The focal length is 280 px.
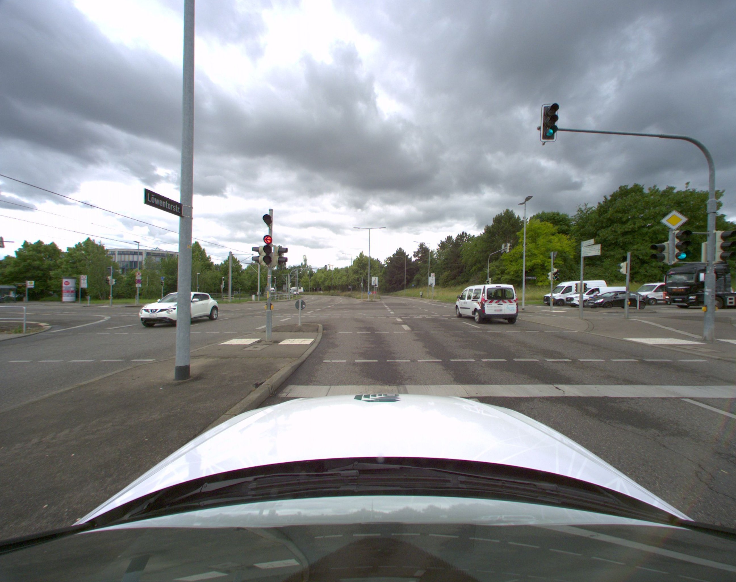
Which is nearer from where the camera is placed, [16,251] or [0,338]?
[0,338]

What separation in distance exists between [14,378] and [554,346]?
1152cm

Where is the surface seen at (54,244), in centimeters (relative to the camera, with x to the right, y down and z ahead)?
(-6497, -909, 5625)

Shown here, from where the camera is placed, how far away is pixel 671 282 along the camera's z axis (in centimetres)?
2315

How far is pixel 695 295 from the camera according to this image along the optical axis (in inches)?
832

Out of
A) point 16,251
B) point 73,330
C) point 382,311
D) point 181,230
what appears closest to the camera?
point 181,230

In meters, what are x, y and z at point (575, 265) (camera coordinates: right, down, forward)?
(32.90, -3.86, 44.83)

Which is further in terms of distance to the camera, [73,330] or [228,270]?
[228,270]

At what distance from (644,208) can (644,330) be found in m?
46.8

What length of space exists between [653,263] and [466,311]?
4494cm

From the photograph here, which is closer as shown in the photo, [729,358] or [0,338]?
[729,358]

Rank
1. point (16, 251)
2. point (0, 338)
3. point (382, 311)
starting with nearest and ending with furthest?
1. point (0, 338)
2. point (382, 311)
3. point (16, 251)

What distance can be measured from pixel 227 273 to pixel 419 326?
228ft

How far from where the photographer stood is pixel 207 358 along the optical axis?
6182mm

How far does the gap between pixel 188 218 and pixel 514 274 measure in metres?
50.6

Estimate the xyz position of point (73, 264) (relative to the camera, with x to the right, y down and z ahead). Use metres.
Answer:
(-57.74, -4.71, 52.97)

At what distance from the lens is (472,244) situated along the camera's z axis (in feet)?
201

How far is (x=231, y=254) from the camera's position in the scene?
7049 centimetres

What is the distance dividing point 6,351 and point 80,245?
6723cm

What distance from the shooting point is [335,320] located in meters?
14.3

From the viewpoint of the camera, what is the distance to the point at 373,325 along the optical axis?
39.7 ft

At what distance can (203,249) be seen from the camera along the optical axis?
63950 millimetres

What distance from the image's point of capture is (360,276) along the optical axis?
61.2 meters
